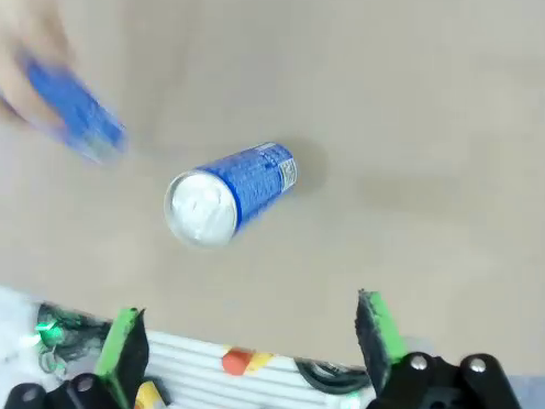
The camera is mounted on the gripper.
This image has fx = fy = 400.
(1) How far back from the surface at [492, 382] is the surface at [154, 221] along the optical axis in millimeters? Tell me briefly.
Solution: The surface at [154, 221] is 361 mm farther back.
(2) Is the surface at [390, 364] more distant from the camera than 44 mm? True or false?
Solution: True
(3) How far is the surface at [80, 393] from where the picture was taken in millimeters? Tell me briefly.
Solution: Maybe 90 mm.
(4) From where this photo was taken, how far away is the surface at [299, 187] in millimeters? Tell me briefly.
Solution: Roughly 375 mm.
